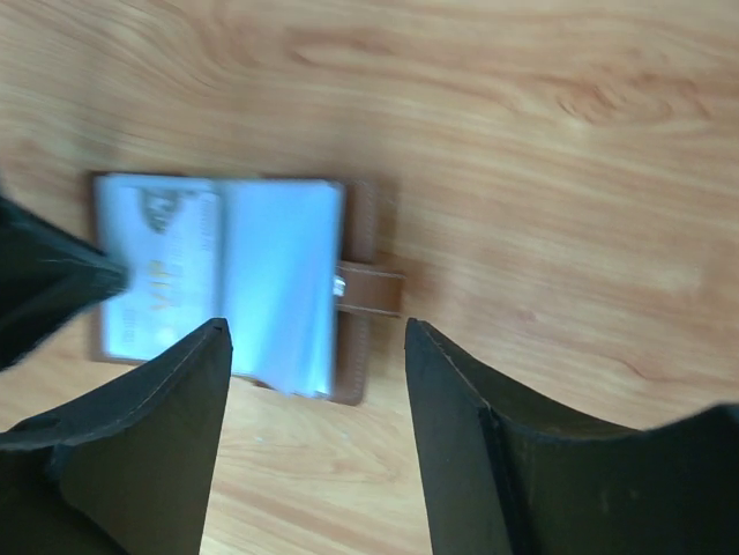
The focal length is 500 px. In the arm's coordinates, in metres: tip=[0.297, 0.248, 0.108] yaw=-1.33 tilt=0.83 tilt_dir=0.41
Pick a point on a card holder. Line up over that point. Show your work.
Card holder: at (371, 283)
Going straight down, the gripper lands at: (332, 305)
Error right in the picture ~ 0.016 m
Error up in the picture ~ 0.010 m
Picture right, in the arm's axes = (cos(yaw), sin(yaw)) = (cos(-1.33), sin(-1.33)) = (0.238, -0.971)
Picture up, in the arm's axes = (-sin(yaw), cos(yaw)) = (0.971, 0.238)
Move = error right * picture right + error up * picture up = 0.016 * (0.238, -0.971) + 0.010 * (0.971, 0.238) = (0.014, -0.013) m
Target = tip + move = (0.297, 0.248) + (0.014, -0.013) = (0.311, 0.235) m
Distance to move = sqrt(0.014**2 + (-0.013)**2) = 0.019 m
Lined up before moving (within 0.02 m)? 0.019 < 0.02, so yes
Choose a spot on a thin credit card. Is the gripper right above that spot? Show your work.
Thin credit card: at (161, 213)
Going straight down, the gripper lands at: (332, 305)
Error right in the picture ~ -0.089 m
Error up in the picture ~ 0.043 m
Picture right, in the arm's axes = (cos(yaw), sin(yaw)) = (cos(-1.33), sin(-1.33)) = (0.238, -0.971)
Picture up, in the arm's axes = (-sin(yaw), cos(yaw)) = (0.971, 0.238)
Move = error right * picture right + error up * picture up = -0.089 * (0.238, -0.971) + 0.043 * (0.971, 0.238) = (0.021, 0.097) m
Target = tip + move = (0.297, 0.248) + (0.021, 0.097) = (0.318, 0.345) m
Distance to move = sqrt(0.021**2 + 0.097**2) = 0.099 m
Lined up (within 0.02 m)? 0.099 >= 0.02, so no
